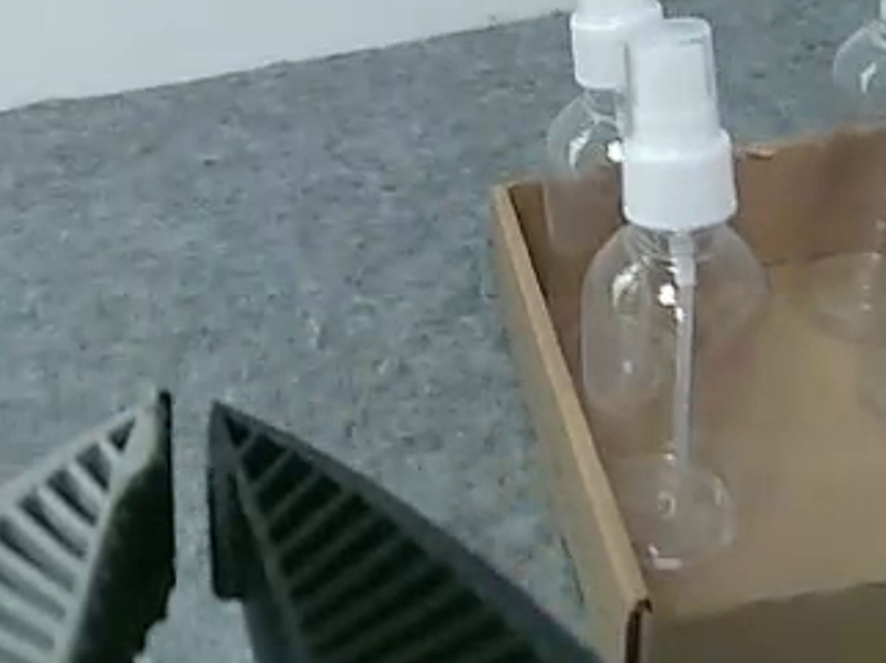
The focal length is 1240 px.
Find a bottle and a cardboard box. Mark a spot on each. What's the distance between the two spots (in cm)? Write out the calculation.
Bottle: at (672, 287), depth ≈ 28.9 cm
Cardboard box: at (818, 612), depth ≈ 27.6 cm
Difference in the image plane ≈ 7.7 cm
Depth difference = 28.9 - 27.6 = 1.3 cm
Total distance = √(difference in the image plane² + depth difference²) = √(7.7² + 1.3²) = 7.8 cm
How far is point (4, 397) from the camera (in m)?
0.444
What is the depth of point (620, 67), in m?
0.327
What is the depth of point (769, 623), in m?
0.278
